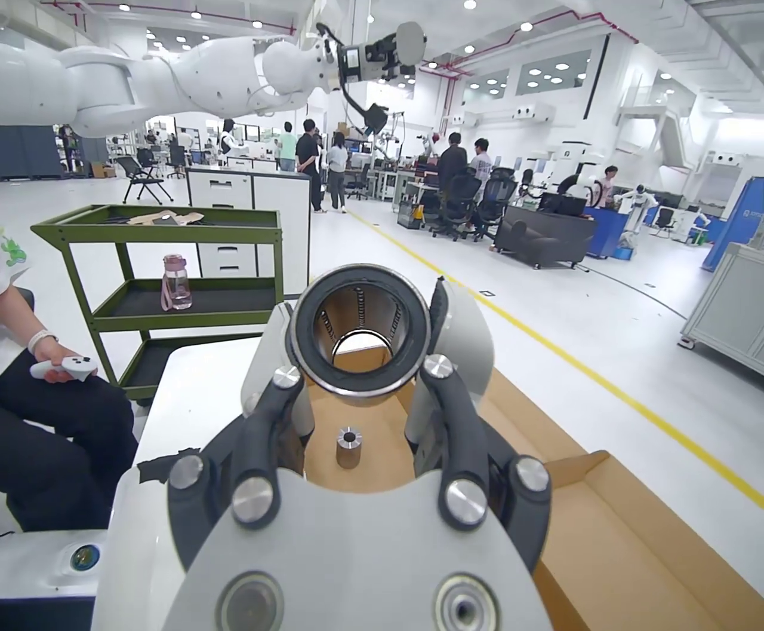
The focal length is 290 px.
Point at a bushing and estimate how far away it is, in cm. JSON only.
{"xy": [348, 445], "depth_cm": 40.6}
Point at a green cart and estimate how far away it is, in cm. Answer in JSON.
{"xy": [148, 286], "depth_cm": 117.4}
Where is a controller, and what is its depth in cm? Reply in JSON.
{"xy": [67, 365], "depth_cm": 57.1}
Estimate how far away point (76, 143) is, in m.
4.10
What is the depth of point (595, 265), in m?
3.37
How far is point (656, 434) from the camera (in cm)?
119.3
